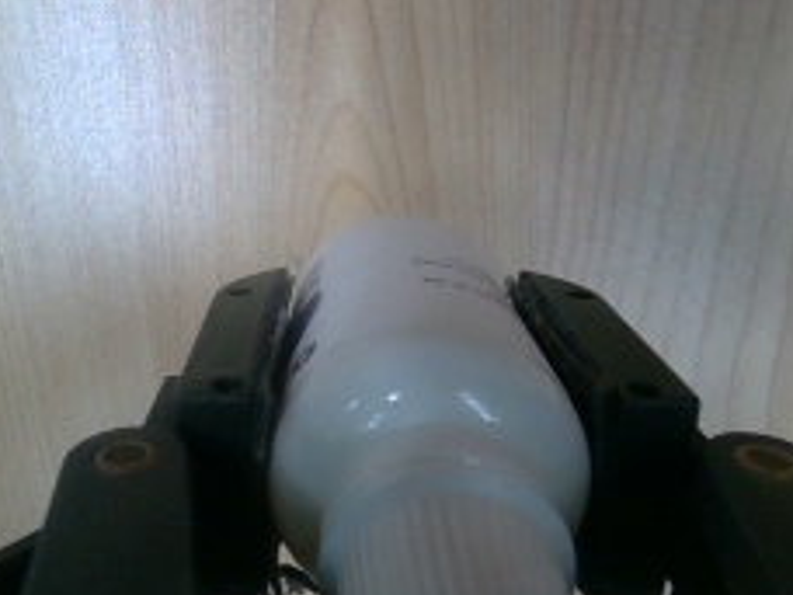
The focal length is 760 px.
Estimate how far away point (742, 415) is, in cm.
18.4
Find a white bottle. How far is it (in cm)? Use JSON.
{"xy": [433, 450], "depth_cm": 6.8}
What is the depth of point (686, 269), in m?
0.170
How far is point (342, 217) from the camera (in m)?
0.166
